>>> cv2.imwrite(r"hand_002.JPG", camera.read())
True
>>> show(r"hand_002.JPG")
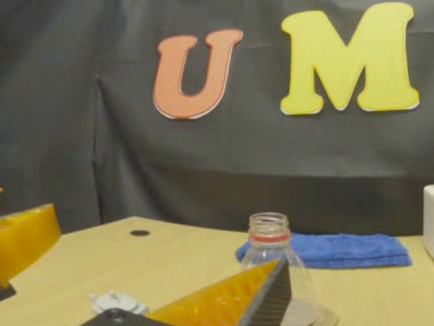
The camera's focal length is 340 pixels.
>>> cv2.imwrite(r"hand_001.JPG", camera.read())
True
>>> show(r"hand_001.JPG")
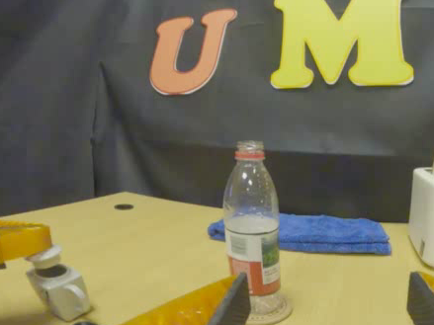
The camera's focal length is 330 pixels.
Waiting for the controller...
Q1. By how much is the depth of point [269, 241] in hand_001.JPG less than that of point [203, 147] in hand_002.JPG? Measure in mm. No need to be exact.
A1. 703 mm

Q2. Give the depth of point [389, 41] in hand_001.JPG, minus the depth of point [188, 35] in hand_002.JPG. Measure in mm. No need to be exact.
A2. -510 mm

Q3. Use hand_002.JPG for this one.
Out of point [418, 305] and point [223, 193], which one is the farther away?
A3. point [223, 193]

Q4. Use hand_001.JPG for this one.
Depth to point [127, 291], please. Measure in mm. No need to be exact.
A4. 406 mm

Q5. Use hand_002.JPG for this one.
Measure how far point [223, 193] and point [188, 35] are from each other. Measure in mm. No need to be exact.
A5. 599 mm

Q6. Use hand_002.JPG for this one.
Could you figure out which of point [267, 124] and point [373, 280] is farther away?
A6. point [267, 124]

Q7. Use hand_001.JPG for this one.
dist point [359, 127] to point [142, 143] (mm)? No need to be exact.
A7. 723 mm

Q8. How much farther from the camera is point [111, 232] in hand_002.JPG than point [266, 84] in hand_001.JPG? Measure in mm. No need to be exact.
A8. 172 mm

